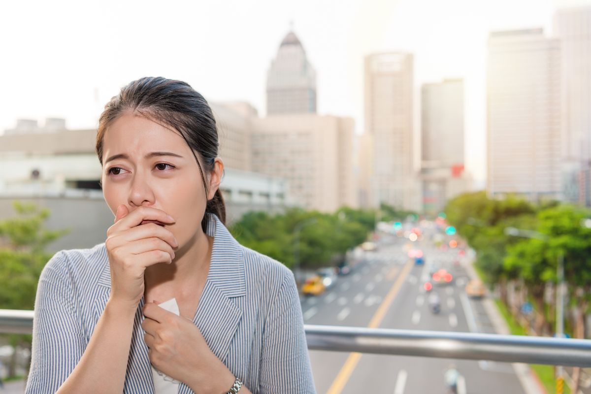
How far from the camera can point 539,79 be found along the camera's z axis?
51.3 metres

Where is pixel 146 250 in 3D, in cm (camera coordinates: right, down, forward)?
(-19, 7, 58)

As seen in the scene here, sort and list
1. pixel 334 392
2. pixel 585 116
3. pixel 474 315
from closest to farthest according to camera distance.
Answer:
1. pixel 334 392
2. pixel 474 315
3. pixel 585 116

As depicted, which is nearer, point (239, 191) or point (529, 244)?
point (529, 244)

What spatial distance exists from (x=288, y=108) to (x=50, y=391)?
217 ft

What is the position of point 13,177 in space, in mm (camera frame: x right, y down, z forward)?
(-14008, -991, 22312)

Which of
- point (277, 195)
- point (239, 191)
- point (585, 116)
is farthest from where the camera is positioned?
point (585, 116)

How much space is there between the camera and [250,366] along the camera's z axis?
2.49ft

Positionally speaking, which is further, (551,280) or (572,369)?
(551,280)

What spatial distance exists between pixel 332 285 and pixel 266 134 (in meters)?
28.8

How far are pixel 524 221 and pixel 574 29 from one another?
133 ft

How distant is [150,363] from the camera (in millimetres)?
702

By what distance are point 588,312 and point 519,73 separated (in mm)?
47000

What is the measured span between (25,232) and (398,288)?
1974 centimetres

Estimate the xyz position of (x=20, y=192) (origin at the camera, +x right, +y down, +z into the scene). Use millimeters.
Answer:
(-9431, -160, 15398)

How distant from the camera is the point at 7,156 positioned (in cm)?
2331

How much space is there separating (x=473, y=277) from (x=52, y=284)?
97.0 feet

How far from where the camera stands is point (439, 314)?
19172 millimetres

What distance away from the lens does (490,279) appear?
17094 millimetres

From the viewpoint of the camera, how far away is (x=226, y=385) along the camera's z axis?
2.14 feet

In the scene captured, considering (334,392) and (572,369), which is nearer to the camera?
(572,369)

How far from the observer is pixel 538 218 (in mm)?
17734

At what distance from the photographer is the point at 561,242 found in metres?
11.5
